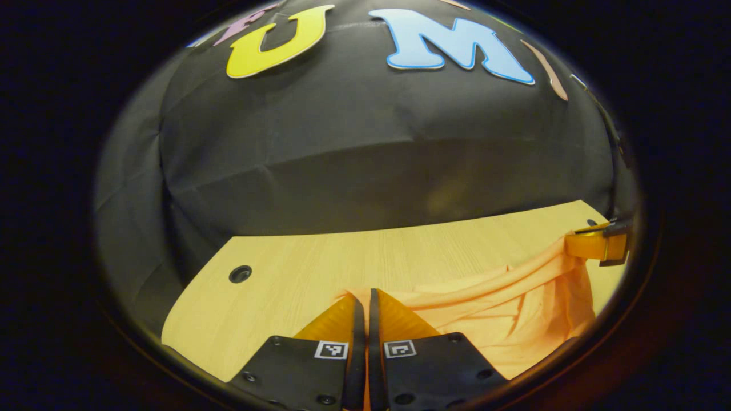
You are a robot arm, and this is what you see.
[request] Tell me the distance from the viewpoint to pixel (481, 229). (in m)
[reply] It's about 0.306 m away.
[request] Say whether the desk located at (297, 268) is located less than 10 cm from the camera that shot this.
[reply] no
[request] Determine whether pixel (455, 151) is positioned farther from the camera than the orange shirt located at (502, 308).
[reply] yes
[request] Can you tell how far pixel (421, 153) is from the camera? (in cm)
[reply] Roughly 30.6 cm from the viewpoint.
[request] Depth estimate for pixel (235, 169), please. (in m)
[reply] 0.353 m.
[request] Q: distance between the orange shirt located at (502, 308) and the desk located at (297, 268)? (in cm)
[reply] Roughly 32.4 cm in a straight line.
